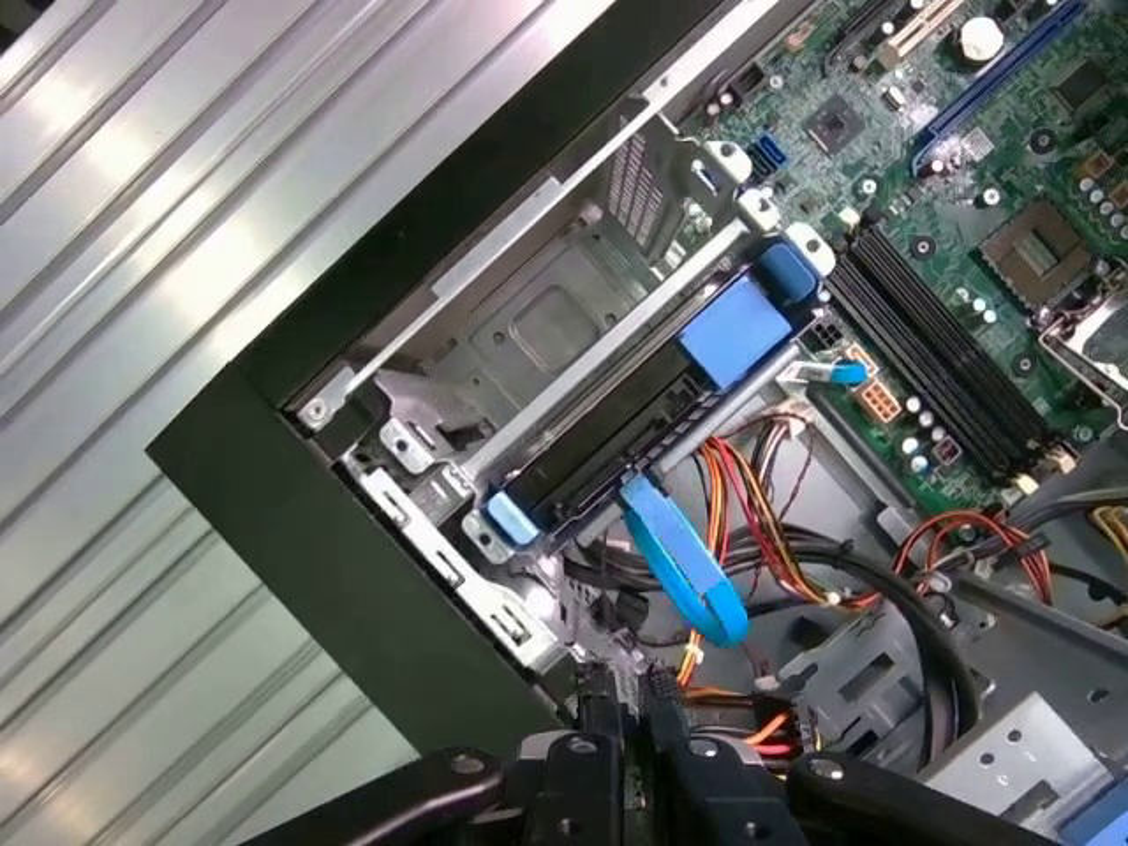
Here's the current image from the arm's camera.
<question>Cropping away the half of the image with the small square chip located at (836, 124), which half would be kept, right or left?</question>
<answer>left</answer>
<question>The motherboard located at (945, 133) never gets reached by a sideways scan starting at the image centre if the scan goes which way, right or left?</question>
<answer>left</answer>
